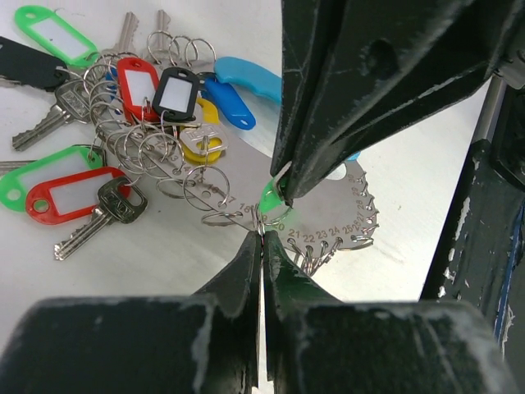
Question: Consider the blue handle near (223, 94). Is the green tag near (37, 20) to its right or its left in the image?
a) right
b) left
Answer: b

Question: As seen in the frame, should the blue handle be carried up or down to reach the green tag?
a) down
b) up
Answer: b

